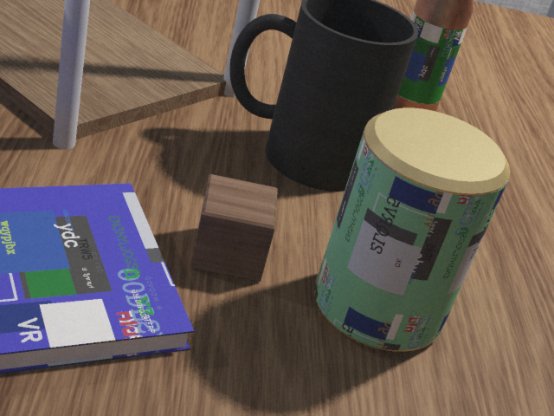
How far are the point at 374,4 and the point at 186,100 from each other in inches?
5.87

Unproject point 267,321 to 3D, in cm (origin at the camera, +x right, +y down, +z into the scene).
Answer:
(-0.5, 5.9, 45.9)

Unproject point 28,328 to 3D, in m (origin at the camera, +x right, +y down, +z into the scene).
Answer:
(-0.114, 0.055, 0.399)

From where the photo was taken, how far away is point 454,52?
2.171 ft

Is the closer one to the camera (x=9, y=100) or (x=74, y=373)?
(x=74, y=373)

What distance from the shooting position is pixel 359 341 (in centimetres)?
45.5

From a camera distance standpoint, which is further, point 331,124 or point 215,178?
point 331,124

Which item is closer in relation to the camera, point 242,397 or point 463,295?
point 242,397

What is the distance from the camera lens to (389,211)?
41.2 centimetres

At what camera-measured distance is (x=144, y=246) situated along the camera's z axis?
466mm

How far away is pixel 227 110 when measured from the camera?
634 mm

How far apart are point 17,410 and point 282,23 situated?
29.3 cm

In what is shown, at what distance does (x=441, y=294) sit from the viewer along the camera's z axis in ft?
1.44

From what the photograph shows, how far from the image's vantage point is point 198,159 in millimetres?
573

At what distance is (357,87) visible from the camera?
532 millimetres

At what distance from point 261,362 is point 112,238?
0.10 metres

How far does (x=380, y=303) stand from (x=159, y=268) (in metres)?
0.12
